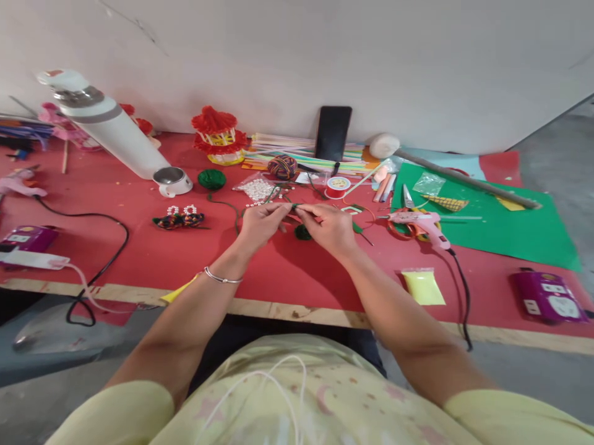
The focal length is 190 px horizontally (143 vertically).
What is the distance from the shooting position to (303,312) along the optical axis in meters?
0.332

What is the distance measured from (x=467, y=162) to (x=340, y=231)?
0.542 m

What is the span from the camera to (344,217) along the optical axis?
0.304 m

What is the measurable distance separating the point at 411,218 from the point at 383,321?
0.854 feet

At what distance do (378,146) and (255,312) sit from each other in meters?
0.572

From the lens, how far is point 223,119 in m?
0.405

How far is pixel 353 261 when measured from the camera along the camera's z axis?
307 mm

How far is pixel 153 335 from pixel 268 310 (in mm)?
163

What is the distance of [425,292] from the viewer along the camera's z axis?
35.4 centimetres

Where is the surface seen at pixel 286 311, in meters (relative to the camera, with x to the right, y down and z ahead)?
(-0.019, 0.202, 0.331)

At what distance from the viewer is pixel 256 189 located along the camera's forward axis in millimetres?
463

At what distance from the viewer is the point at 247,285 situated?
34.8 centimetres

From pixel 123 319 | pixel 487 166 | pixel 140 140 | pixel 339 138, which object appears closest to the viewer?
pixel 140 140

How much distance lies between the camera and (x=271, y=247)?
39.1 cm

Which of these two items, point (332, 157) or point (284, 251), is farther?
point (332, 157)

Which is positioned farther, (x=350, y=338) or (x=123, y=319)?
(x=123, y=319)

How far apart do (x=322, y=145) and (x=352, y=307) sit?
48.7 cm

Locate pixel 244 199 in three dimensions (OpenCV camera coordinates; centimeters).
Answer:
(-12.5, -7.2, 45.6)

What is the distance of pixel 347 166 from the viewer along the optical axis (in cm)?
51.6

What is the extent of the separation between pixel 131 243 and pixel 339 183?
46.6cm

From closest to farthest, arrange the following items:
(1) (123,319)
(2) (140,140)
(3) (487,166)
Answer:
(2) (140,140)
(3) (487,166)
(1) (123,319)

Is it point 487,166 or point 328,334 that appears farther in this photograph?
point 487,166

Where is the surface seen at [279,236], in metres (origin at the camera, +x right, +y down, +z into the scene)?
(-0.036, 0.038, 0.401)
